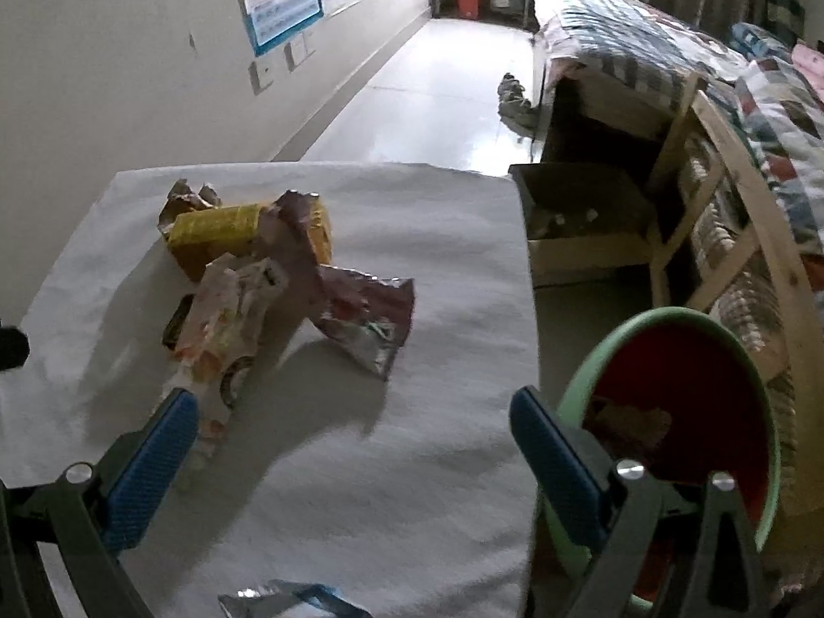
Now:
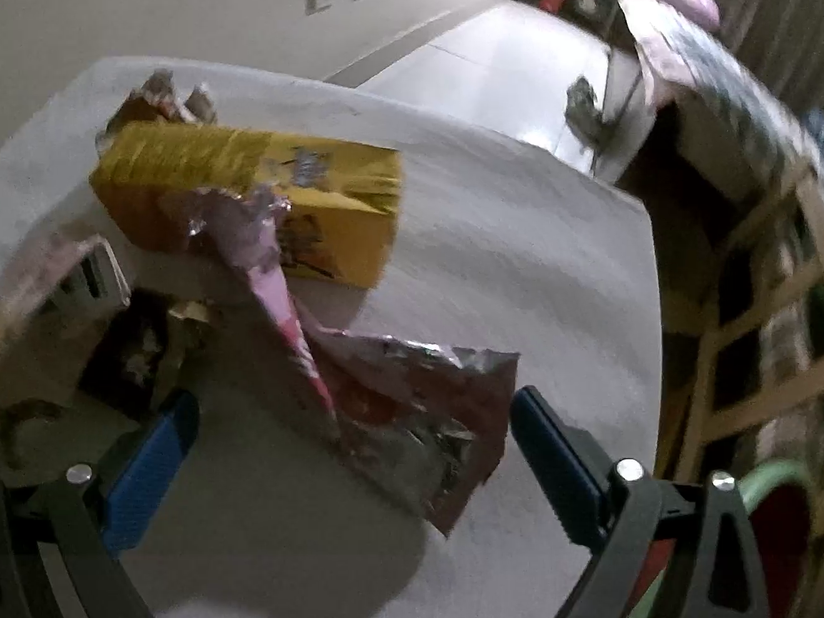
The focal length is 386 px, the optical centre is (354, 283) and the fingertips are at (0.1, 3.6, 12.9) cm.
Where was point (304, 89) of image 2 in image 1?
[269, 170]
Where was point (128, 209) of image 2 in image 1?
[193, 257]
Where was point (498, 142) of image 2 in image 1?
[394, 169]
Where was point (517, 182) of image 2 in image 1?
[409, 191]
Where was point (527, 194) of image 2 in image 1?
[416, 196]
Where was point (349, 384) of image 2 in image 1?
[333, 296]
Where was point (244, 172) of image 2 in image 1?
[249, 226]
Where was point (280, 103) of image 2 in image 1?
[256, 183]
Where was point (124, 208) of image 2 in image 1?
[191, 257]
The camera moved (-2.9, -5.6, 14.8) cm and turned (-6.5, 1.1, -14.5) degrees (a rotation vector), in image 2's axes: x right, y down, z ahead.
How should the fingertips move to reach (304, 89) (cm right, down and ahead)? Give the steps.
Same point in image 1: (269, 170)
Lens distortion: too large to triangulate
Depth ≈ 25.7 cm
Right of the camera ≈ -3.7 cm
Down from the camera ≈ -14.2 cm
Offset = (right, down, depth) - fingertips = (-3.7, -14.2, 25.7) - (0.1, 3.6, 12.9) = (-3.8, -17.8, 12.8) cm
Would the fingertips close on that exact spot? no
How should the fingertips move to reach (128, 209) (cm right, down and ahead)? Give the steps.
Same point in image 1: (193, 257)
Lens distortion: too large to triangulate
Depth ≈ 14.8 cm
Right of the camera ≈ -10.1 cm
Down from the camera ≈ -3.3 cm
Offset = (right, down, depth) - fingertips = (-10.1, -3.3, 14.8) - (0.1, 3.6, 12.9) = (-10.2, -6.9, 1.9) cm
Would the fingertips close on that exact spot? no
